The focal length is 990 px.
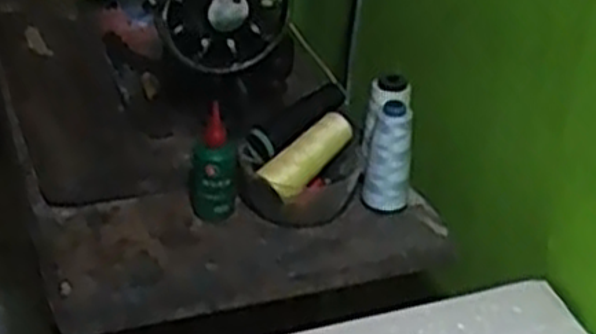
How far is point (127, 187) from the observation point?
102.8 cm

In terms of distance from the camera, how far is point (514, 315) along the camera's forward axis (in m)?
0.88

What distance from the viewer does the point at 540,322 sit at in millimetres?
876

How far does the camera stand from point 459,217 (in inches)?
40.48

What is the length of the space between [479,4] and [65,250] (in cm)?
48.5

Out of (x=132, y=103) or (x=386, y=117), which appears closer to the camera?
(x=386, y=117)

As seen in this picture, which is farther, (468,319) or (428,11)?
(428,11)

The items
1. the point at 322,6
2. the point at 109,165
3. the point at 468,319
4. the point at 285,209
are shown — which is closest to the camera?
the point at 468,319

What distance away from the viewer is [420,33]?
1.11 m

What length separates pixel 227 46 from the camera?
1.05 meters

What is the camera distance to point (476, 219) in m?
1.01

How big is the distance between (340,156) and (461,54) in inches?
6.79

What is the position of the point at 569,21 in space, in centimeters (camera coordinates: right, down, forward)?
(23.1, -12.5, 85.3)

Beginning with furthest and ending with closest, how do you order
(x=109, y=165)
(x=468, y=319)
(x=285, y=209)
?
(x=109, y=165) > (x=285, y=209) > (x=468, y=319)

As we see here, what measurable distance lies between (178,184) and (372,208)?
20.1 centimetres

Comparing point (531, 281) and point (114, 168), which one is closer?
point (531, 281)

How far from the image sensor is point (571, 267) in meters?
0.91

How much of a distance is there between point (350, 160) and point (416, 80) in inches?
6.32

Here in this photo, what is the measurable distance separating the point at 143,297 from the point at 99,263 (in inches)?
2.72

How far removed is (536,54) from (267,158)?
0.28m

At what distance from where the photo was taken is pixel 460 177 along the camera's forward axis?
1.06 m

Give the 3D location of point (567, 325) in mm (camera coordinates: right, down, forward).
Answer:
(235, 138, 877)

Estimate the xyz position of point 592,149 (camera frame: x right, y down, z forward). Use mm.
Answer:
(250, -15, 852)
